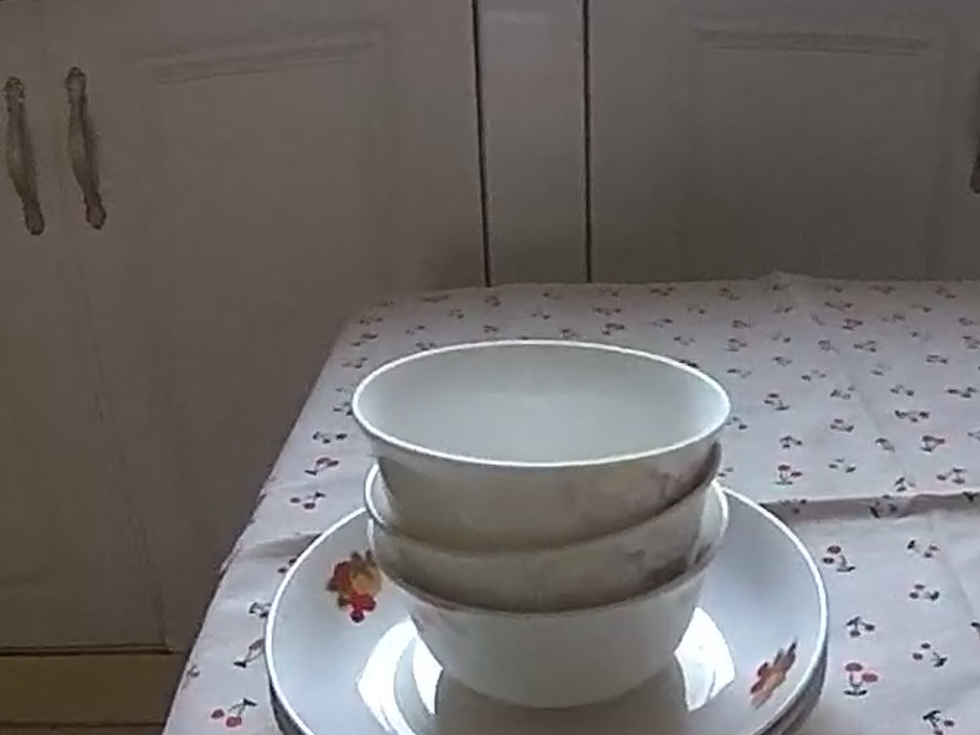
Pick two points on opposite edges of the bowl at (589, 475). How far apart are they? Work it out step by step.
Real span ≈ 8.9 cm
Edges: (373, 446), (716, 446)
Apparent span = 716 - 373 = 343 px
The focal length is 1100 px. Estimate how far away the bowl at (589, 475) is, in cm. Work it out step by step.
Depth = focal length × real span / apparent span = 1100 × 8.9 / 343 = 28.5 cm
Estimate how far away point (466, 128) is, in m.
0.855
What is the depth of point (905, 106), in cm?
86.4
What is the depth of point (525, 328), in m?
0.664
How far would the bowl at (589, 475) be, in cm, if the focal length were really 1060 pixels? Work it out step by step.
Depth = focal length × real span / apparent span = 1060 × 8.9 / 343 = 27.5 cm
